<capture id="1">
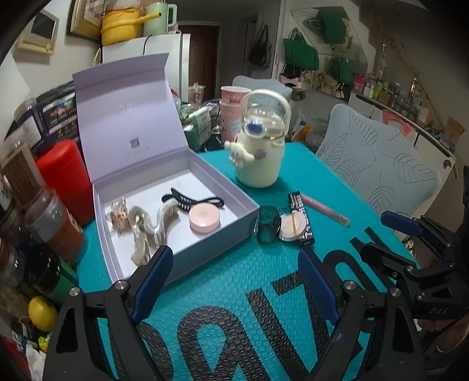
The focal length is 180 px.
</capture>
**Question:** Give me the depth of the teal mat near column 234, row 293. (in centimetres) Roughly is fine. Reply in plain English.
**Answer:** From the viewpoint of this photo, the teal mat near column 234, row 293 is 21 centimetres away.

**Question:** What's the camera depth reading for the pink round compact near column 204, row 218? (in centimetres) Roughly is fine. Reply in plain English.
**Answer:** The estimated depth of the pink round compact near column 204, row 218 from the camera is 27 centimetres.

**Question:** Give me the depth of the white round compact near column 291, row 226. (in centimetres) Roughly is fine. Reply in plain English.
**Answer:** The camera is separated from the white round compact near column 291, row 226 by 27 centimetres.

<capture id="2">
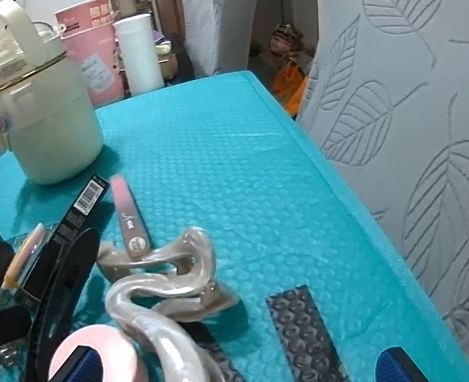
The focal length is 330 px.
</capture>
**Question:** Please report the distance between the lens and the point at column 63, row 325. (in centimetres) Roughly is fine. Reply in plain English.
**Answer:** The point at column 63, row 325 has a depth from the camera of 16 centimetres.

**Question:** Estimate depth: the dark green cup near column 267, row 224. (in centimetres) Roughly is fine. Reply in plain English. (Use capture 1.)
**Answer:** From where the picture was taken, the dark green cup near column 267, row 224 is about 26 centimetres away.

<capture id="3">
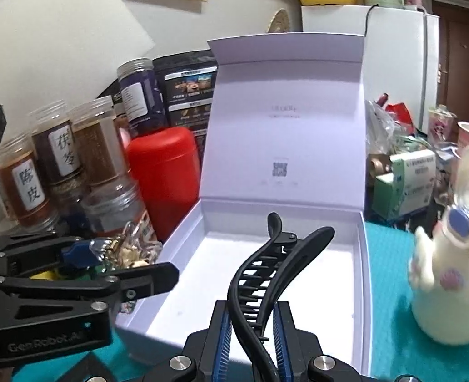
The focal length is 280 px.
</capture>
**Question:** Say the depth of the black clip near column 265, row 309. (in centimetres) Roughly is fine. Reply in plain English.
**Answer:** Looking through the camera, the black clip near column 265, row 309 is about 10 centimetres away.

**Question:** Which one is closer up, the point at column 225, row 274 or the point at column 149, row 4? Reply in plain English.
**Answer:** Of the point at column 149, row 4 and the point at column 225, row 274, the one nearer the lens is the point at column 225, row 274.

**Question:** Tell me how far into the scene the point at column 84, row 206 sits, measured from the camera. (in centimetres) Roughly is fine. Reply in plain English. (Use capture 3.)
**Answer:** The distance from the camera to the point at column 84, row 206 is 32 centimetres.

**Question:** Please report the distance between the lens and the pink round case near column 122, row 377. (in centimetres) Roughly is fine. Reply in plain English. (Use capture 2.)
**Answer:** The camera is separated from the pink round case near column 122, row 377 by 12 centimetres.

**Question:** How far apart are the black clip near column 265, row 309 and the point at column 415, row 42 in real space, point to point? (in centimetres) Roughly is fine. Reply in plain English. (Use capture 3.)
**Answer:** The Euclidean distance from the black clip near column 265, row 309 to the point at column 415, row 42 measures 102 centimetres.

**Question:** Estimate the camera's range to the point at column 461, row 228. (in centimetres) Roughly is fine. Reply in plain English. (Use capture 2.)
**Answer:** The point at column 461, row 228 appears at a camera distance of 20 centimetres.

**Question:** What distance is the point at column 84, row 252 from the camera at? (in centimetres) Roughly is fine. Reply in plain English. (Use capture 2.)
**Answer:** The image puts the point at column 84, row 252 at a depth of 17 centimetres.

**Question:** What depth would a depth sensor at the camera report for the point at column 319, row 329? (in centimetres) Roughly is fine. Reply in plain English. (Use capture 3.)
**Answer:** The distance between the lens and the point at column 319, row 329 is 24 centimetres.

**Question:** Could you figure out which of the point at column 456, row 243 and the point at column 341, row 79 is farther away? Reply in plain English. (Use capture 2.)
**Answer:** Between the point at column 456, row 243 and the point at column 341, row 79, the more distant from the lens is the point at column 341, row 79.

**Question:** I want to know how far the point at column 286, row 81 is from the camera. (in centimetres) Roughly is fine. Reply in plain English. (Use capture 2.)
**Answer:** The range from the camera to the point at column 286, row 81 is 196 centimetres.

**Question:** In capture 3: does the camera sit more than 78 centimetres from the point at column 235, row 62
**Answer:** No

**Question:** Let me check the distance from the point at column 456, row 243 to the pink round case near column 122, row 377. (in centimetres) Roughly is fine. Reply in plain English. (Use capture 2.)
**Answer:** The point at column 456, row 243 and the pink round case near column 122, row 377 sit about 24 centimetres from each other.

